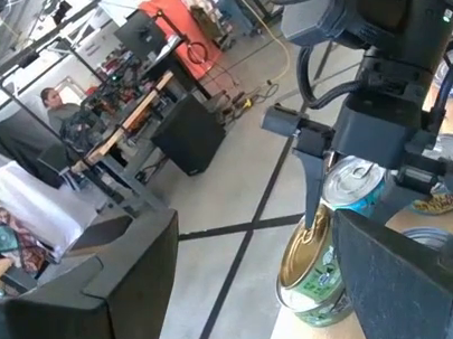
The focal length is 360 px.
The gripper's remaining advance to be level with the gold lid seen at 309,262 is 0.191 meters.
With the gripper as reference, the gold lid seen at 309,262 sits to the right.
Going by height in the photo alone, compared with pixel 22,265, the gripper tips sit higher.
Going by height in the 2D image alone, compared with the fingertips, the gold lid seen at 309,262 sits lower.
